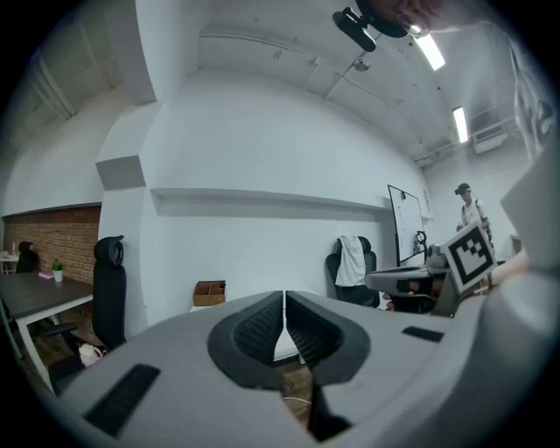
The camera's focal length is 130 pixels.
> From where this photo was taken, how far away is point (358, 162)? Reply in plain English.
Roughly 134.7 cm.
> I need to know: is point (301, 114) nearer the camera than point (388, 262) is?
yep
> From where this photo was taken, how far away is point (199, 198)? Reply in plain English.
Its depth is about 88.6 cm.
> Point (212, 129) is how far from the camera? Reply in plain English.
Maybe 83.0 cm.
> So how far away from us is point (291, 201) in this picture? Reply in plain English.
Approximately 114.8 cm.
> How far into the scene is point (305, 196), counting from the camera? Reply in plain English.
That's 103.0 cm.
